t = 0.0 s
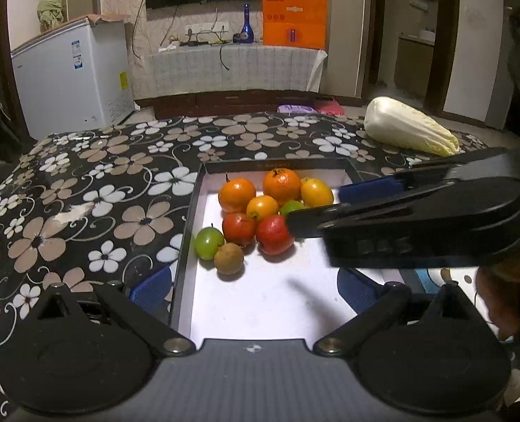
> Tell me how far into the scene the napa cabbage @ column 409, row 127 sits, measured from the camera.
0.389 m
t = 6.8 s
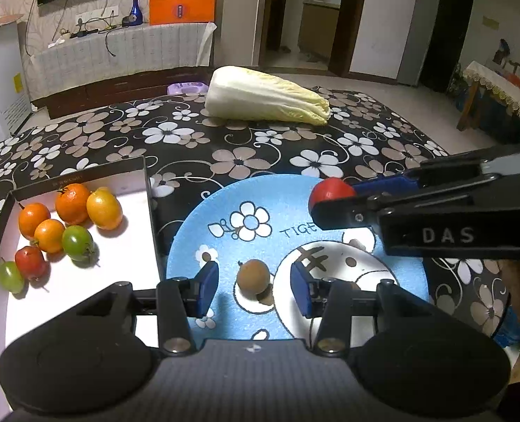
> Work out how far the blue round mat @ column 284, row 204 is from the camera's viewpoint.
0.257 m
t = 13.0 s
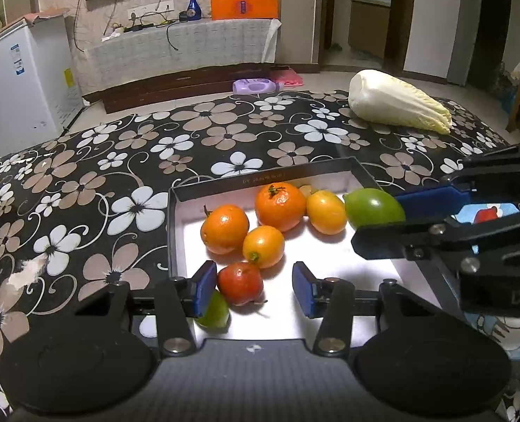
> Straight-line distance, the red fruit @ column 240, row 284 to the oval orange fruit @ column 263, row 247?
0.032 m
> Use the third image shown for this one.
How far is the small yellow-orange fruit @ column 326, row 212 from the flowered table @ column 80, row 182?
0.301 m
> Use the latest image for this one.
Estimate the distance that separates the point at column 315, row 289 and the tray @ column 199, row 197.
0.142 m
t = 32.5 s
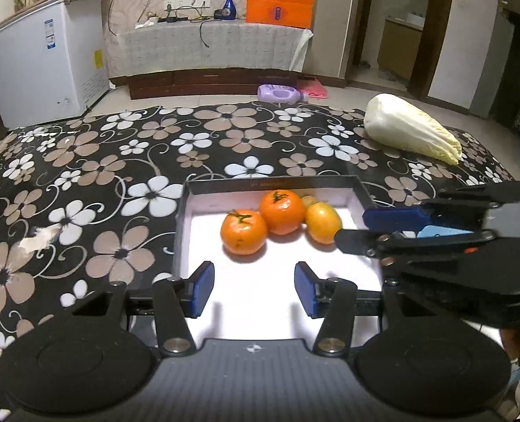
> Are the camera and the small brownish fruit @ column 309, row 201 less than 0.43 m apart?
yep
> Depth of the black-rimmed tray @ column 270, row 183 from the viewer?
0.248 m
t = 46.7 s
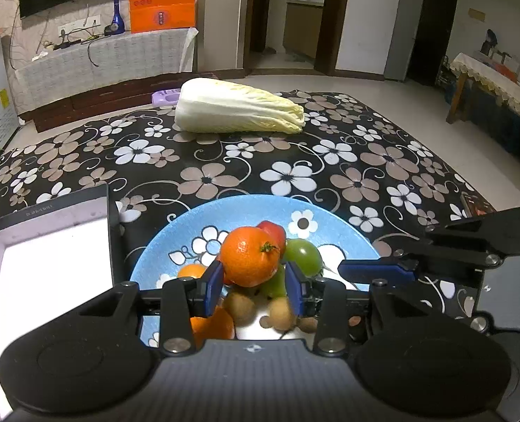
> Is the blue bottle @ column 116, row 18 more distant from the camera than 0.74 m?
yep
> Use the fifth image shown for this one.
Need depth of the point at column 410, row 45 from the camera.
2.469 m
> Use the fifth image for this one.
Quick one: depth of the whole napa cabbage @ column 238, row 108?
0.361 m
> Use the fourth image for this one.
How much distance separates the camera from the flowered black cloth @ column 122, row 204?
0.265 m
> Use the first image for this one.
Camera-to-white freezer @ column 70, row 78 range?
1.228 m
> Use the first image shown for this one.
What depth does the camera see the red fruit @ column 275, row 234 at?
0.221 m
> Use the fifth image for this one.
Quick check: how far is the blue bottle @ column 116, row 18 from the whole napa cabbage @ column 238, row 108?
1.708 m
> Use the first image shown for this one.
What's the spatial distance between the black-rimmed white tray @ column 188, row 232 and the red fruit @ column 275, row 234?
0.073 m
